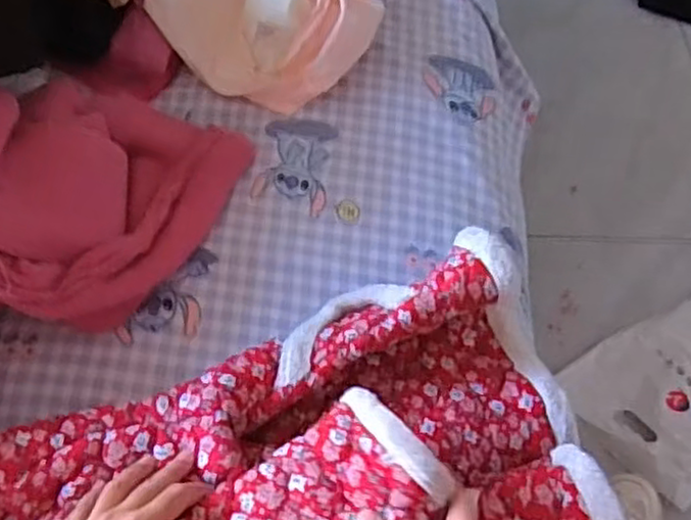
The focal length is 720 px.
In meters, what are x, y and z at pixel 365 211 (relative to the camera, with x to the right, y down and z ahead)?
(0.020, -0.050, 0.752)

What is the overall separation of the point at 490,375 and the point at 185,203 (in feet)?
1.132

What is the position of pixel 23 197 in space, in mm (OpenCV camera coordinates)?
(-283, -55, 610)

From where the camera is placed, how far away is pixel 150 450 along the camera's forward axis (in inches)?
22.28

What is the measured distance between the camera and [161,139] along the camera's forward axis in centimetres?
75.6

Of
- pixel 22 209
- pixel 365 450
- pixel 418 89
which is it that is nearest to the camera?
pixel 365 450

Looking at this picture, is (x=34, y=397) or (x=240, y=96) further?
(x=240, y=96)

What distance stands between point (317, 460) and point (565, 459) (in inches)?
8.08

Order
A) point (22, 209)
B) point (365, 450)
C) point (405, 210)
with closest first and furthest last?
point (365, 450), point (22, 209), point (405, 210)

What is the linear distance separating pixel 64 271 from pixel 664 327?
3.480 ft

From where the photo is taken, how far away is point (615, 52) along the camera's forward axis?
173.7 centimetres

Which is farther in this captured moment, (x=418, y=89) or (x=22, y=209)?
(x=418, y=89)

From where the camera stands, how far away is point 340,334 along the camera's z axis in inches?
23.47

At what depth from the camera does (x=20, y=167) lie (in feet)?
2.016

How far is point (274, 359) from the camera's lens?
60.2 cm

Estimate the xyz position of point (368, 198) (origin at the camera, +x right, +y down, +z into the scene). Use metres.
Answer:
(0.024, -0.065, 0.761)

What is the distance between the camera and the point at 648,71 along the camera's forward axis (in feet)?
5.598

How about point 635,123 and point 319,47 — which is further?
point 635,123

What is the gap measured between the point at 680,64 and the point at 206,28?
4.181 feet

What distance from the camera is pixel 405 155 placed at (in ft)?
2.598

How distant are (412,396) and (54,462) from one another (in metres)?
0.300

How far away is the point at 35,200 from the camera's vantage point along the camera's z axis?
24.36 inches

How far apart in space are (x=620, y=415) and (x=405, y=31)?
2.393 feet
